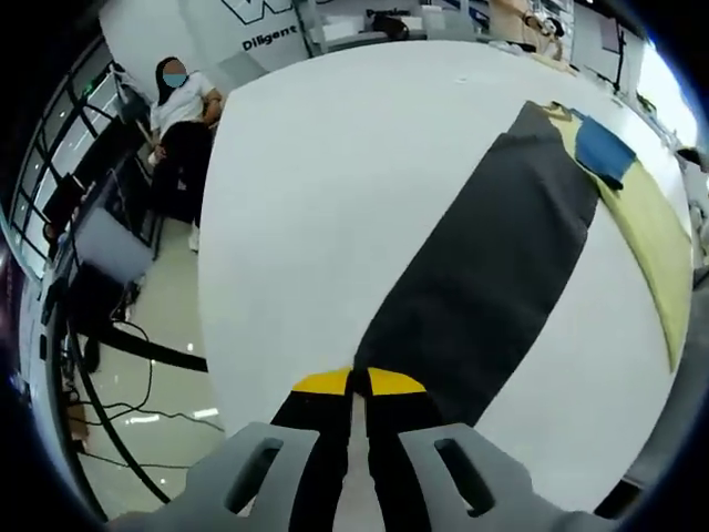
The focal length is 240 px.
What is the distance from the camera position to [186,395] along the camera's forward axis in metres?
0.88

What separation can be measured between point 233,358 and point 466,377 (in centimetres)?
15.7

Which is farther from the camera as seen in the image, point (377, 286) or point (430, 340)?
point (377, 286)

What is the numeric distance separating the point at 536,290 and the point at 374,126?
244mm

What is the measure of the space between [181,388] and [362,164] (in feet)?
4.76

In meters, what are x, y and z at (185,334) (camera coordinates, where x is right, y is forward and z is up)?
(-0.991, 1.021, -0.387)

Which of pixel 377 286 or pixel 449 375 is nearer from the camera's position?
pixel 449 375

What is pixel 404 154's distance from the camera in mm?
214

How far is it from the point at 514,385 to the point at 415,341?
7.2cm

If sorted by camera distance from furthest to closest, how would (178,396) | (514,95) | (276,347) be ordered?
(178,396) > (514,95) > (276,347)

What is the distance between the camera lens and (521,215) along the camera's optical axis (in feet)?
0.51

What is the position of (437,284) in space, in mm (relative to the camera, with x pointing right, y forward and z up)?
(49, 145, -12)

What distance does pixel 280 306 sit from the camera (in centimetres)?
15.8

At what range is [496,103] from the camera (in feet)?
0.85

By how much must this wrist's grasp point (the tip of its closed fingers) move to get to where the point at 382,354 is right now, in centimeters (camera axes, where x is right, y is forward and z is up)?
(1.6, 0.7, -0.1)

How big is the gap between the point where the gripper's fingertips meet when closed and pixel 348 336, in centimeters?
1.9

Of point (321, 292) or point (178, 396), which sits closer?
point (321, 292)

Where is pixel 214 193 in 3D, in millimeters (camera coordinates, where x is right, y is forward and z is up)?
(-184, 245, 91)

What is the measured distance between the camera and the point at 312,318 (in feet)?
0.49

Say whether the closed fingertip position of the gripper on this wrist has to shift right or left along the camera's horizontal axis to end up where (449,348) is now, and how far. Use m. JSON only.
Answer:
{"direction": "right", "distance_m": 0.055}

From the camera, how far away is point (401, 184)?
0.638 ft

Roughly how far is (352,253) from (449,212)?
81mm

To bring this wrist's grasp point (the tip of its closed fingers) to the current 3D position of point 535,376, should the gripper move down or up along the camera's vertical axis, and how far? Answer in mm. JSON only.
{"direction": "down", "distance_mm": 20}

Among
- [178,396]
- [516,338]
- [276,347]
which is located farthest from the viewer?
[178,396]

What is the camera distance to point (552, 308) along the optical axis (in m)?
0.12

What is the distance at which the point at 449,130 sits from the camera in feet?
0.75

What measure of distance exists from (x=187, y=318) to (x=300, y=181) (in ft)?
4.32
